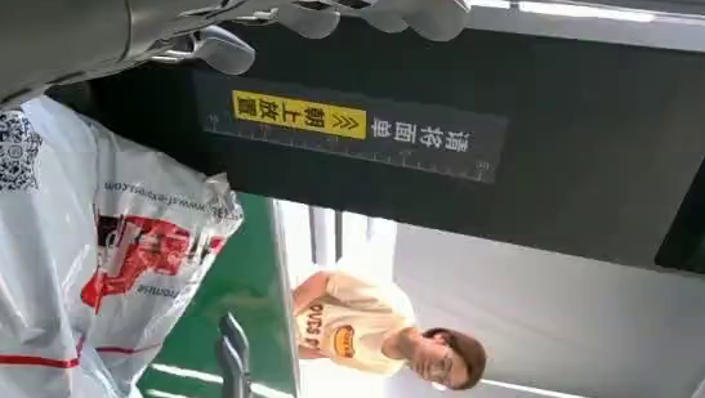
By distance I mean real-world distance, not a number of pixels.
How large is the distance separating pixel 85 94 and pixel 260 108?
134mm

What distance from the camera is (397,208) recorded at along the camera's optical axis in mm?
370

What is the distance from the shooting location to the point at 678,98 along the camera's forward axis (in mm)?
285

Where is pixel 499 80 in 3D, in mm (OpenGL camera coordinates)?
(80, 65, -305)

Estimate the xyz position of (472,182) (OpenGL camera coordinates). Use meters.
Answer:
(0.074, 0.010, -0.346)

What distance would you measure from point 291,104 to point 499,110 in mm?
125

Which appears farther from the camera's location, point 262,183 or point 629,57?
point 262,183

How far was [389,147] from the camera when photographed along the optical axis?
0.34 metres

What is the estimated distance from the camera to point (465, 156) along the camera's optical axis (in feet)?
1.10

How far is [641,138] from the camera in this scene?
0.993 feet

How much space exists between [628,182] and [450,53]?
0.415 ft

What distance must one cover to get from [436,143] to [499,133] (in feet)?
0.12

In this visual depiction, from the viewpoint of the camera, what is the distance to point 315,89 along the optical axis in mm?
335

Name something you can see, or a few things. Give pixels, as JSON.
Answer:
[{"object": "parcel", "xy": [58, 259]}]

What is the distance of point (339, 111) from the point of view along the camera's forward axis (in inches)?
13.36

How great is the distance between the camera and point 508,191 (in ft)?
1.12
